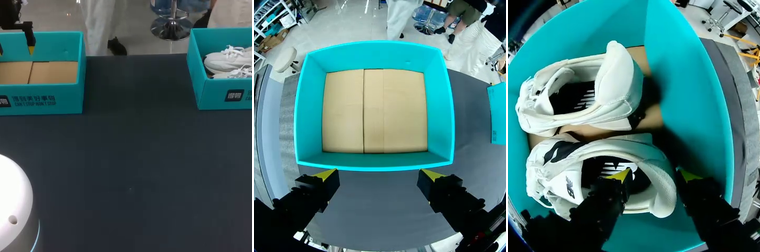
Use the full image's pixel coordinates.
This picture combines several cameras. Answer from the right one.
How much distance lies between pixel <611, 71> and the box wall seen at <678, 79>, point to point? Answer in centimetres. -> 6.1 cm.
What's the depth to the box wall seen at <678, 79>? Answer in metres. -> 0.088 m.
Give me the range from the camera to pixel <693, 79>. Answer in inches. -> 2.5 in.
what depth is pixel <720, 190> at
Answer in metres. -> 0.049 m.
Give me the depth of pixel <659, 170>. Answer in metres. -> 0.081 m.
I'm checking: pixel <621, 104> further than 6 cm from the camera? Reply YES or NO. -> YES.
